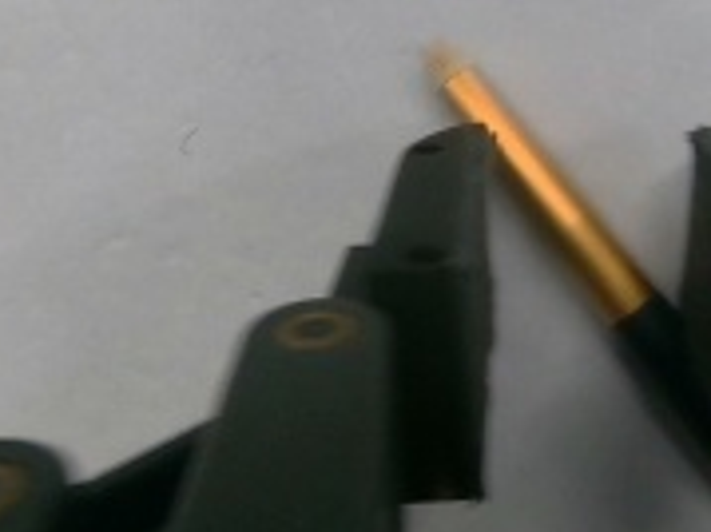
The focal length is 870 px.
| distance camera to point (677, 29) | 10 centimetres |
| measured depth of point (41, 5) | 12 centimetres |
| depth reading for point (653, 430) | 10 centimetres |
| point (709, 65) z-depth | 10 centimetres |
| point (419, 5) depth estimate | 11 centimetres |
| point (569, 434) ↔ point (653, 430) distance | 1 centimetre |
